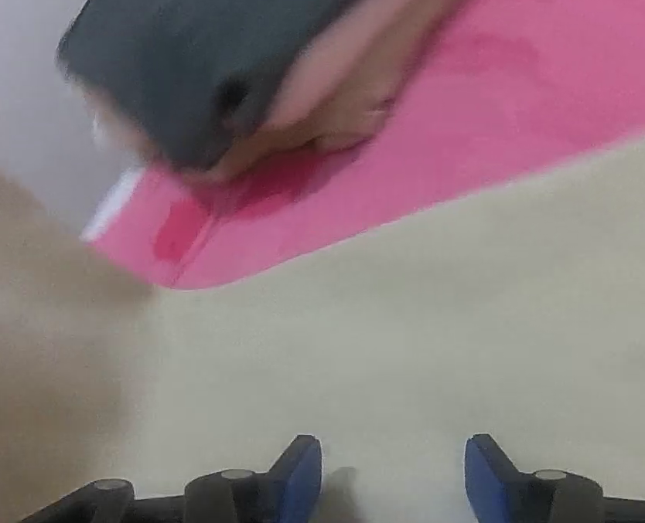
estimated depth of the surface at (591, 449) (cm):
12
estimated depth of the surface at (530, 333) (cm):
15
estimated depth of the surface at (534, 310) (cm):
15
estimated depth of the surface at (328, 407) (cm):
17
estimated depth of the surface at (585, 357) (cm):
14
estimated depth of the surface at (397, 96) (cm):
28
